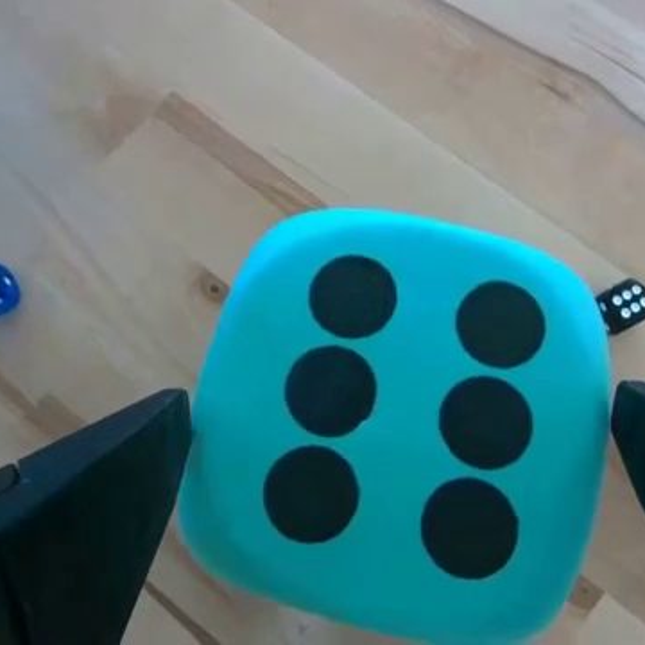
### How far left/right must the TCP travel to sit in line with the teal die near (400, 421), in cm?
0.3 centimeters to the left.

